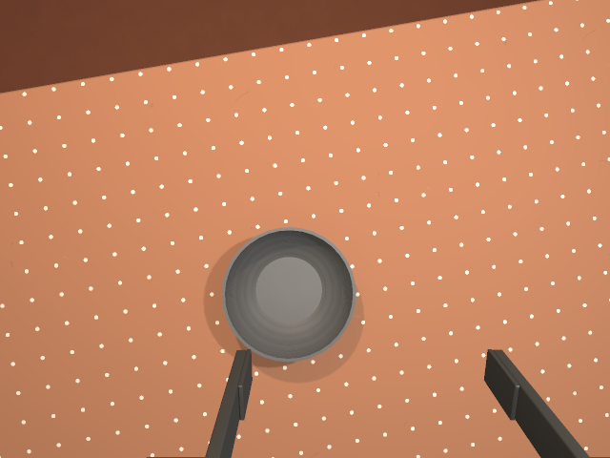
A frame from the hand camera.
Q1. Determine the distance from the surface at x=450, y=21 to the bowl at x=289, y=294. I need it in cm. Use a full sentence.
A1. A string stretched from the surface at x=450, y=21 to the bowl at x=289, y=294 would measure 33.2 cm.

Q2. What's the distance from my viewpoint to the bowl at x=289, y=294? I need it in cm. Use a full sentence.
A2. Judging by eye, the bowl at x=289, y=294 is 43.5 cm from the camera.

Q3. Is the surface at x=412, y=342 or is the surface at x=73, y=27 the farther one from the camera? Use a full sentence.
A3. Of the two, the surface at x=412, y=342 and the surface at x=73, y=27, the farther is the surface at x=73, y=27.

Q4. Identify whichever of the surface at x=17, y=52 and the surface at x=310, y=53 lies farther from the camera. Use a full sentence.
A4. In this photo, of the surface at x=17, y=52 and the surface at x=310, y=53, the more distant one is the surface at x=17, y=52.

